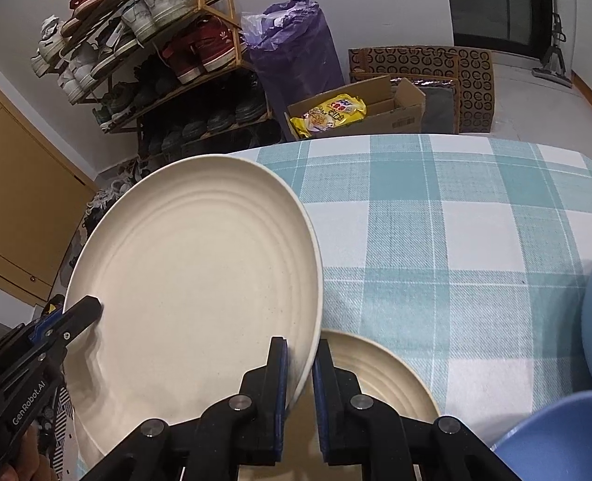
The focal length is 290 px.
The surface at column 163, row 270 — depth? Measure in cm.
About 17.4 cm.
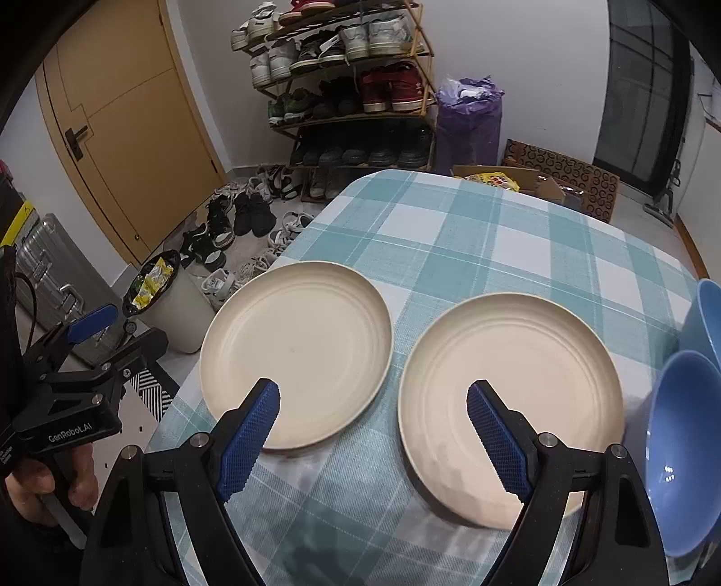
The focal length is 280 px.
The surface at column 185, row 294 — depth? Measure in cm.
About 70.8 cm.
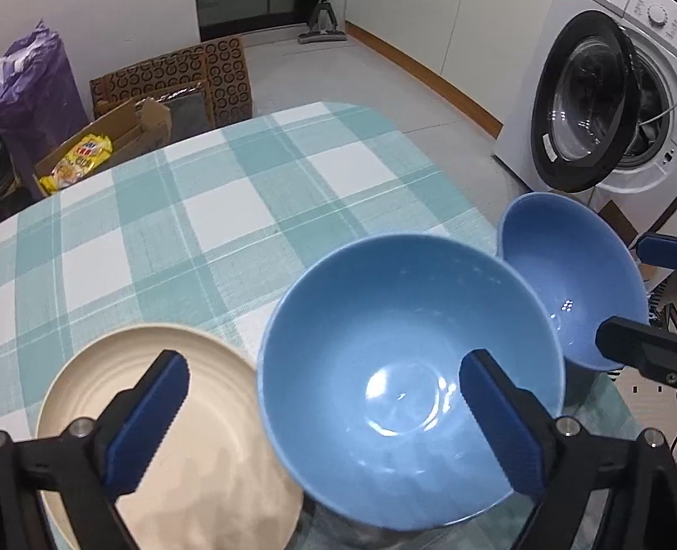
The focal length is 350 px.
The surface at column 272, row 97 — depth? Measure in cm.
About 124.2 cm.
